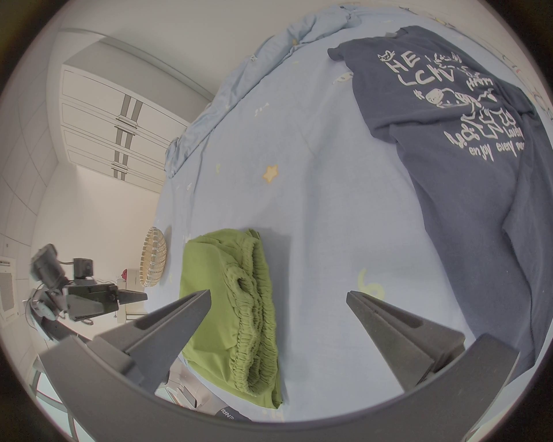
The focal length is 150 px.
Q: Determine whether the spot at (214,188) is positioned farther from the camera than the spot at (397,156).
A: Yes
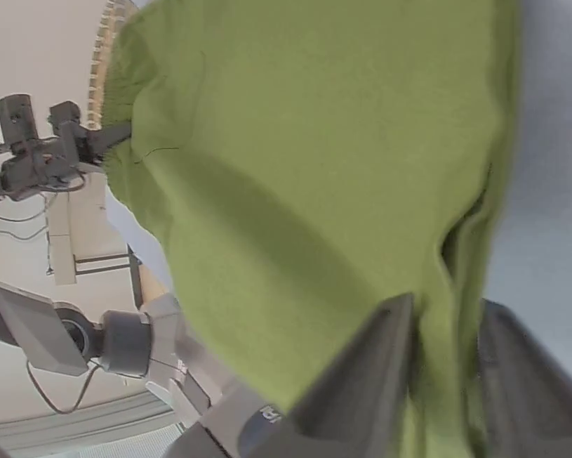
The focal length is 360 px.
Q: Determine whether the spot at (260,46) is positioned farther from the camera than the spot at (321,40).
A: Yes
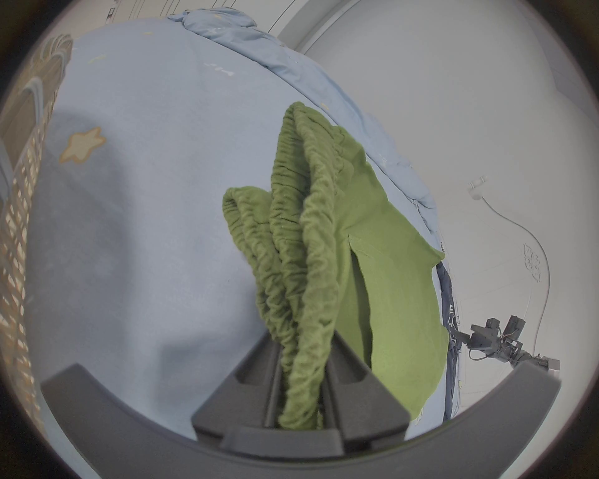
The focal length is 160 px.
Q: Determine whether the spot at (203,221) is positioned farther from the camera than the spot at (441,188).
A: No
